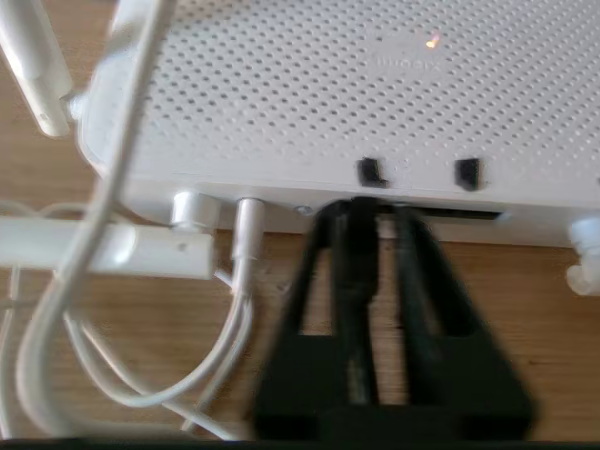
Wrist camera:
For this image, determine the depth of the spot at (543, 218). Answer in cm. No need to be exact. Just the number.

13

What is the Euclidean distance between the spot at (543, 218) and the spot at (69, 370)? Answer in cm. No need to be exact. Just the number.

16

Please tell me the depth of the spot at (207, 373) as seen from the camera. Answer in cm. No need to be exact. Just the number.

13

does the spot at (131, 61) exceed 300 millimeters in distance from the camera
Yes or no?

no

